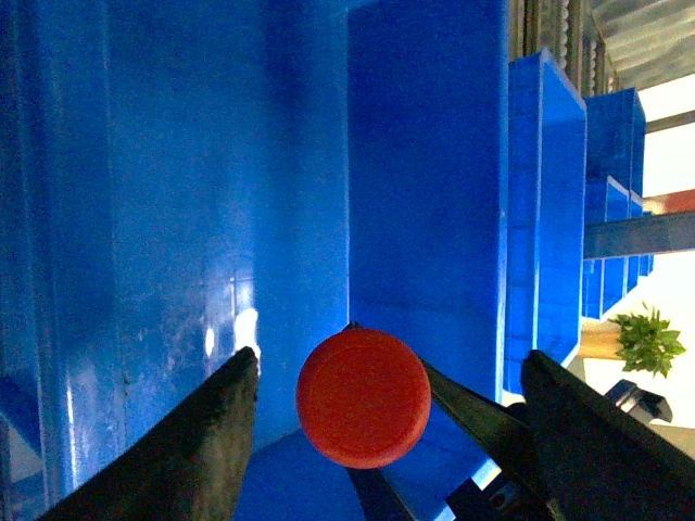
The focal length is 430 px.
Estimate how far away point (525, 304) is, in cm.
52.3
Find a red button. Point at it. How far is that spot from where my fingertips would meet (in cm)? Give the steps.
Where the fingertips would meet: at (385, 358), depth ≈ 10.2 cm
Red button: at (363, 388), depth ≈ 12.2 cm
Forward = object depth - fingertip depth = 12.2 - 10.2 = 2.0 cm
Right of the fingertips ≈ -0.4 cm
Down from the fingertips ≈ 1.3 cm
Distance = sqrt(forward^2 + right^2 + down^2) = sqrt(2.0^2 + (-0.4)^2 + 1.3^2) = 2.4 cm
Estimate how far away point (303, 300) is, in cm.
41.1
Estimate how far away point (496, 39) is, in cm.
36.8
